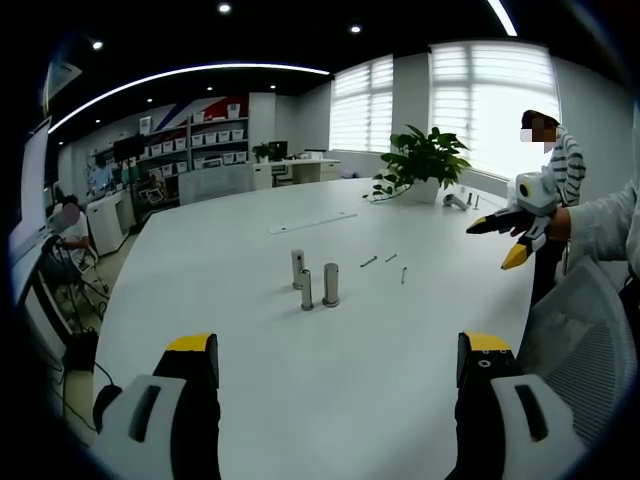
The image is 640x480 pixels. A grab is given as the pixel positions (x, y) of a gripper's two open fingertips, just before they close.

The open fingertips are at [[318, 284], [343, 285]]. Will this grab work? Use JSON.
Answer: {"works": true}

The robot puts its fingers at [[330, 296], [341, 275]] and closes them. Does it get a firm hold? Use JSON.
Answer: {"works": true}

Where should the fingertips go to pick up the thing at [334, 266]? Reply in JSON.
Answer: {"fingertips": [[317, 287], [344, 282]]}

